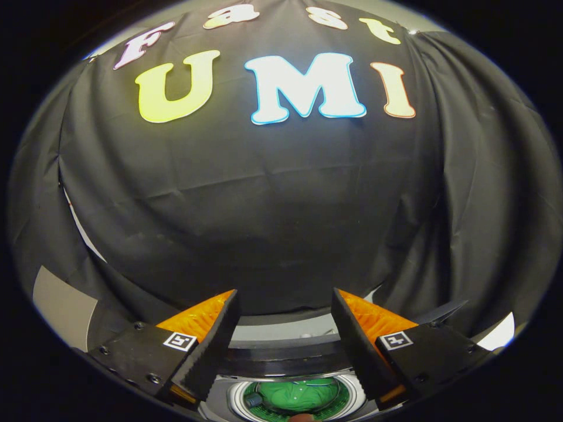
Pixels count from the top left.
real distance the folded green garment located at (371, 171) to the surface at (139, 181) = No folded green garment visible
black cloth wall position in the image = (272, 205)
